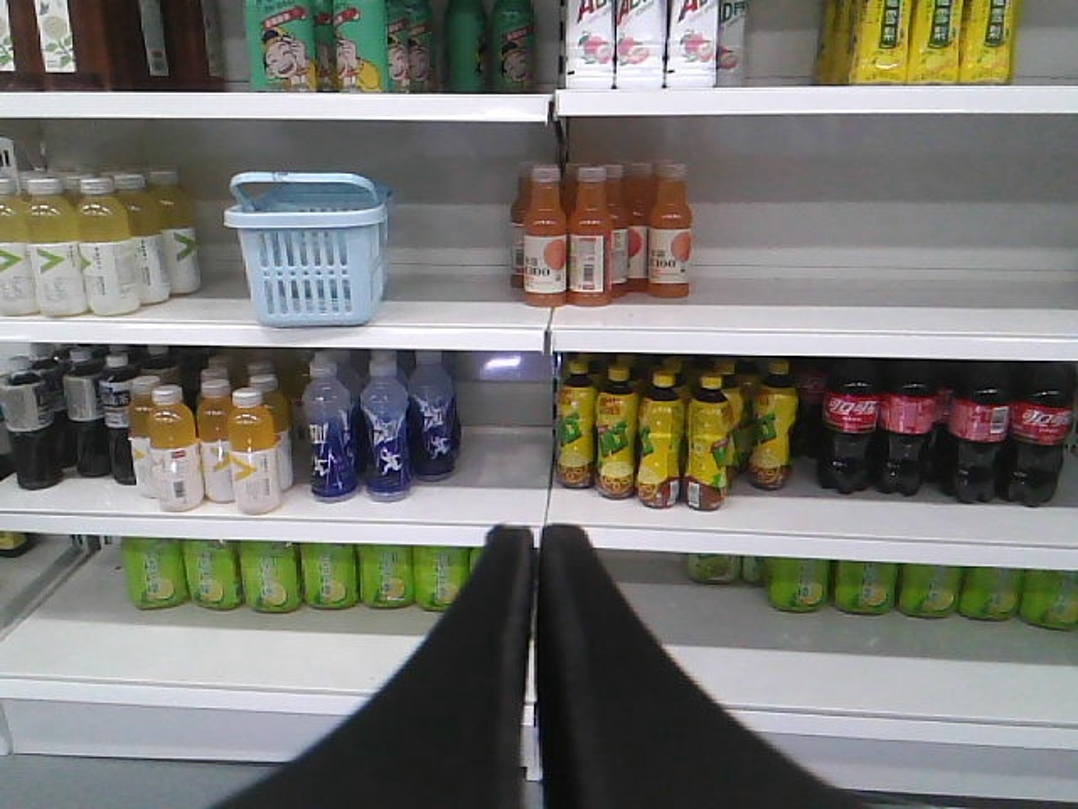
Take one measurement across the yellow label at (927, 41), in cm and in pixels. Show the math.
Real span ≈ 5.9 cm
Edge pixels: (910, 40), (958, 43)
Span in the image = √((958 − 910)² + (43 − 40)²) = 48 px
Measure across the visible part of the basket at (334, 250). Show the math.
Real span ≈ 18.7 cm
Edge pixels: (242, 248), (385, 252)
Span in the image = √((385 − 242)² + (252 − 248)²) = 143 px
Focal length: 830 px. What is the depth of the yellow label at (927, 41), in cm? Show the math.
Distance = focal length × real span / span in the image = 830 × 5.9 / 48 = 102.0 cm
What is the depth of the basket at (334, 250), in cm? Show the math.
Distance = focal length × real span / span in the image = 830 × 18.7 / 143 = 108.5 cm
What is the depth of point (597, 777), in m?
0.06
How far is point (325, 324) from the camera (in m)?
1.10
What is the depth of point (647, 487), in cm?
124.0
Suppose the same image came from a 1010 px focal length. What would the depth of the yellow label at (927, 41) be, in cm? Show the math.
Distance = focal length × real span / span in the image = 1010 × 5.9 / 48 = 124.1 cm
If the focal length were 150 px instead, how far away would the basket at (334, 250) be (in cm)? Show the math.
Distance = focal length × real span / span in the image = 150 × 18.7 / 143 = 19.6 cm
